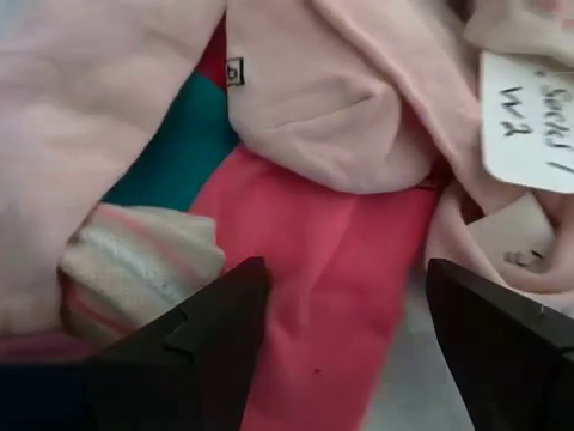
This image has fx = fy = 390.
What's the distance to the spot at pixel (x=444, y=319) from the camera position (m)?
About 0.093 m

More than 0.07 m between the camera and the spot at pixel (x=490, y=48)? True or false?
True

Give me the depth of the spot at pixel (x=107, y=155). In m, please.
About 0.099 m

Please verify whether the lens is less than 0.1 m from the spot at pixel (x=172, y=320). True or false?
True

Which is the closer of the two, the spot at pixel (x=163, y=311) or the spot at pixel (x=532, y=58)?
The spot at pixel (x=163, y=311)

